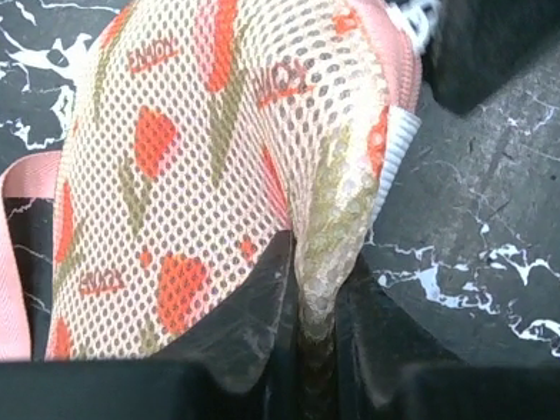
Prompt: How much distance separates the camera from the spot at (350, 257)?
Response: 0.109 metres.

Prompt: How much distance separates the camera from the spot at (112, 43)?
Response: 0.190 metres.

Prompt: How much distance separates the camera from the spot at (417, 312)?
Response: 0.249 metres.

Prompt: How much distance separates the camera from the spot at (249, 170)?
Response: 0.150 metres.

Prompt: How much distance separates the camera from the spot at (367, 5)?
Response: 0.119 metres.

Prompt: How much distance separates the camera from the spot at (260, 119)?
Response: 0.131 metres.

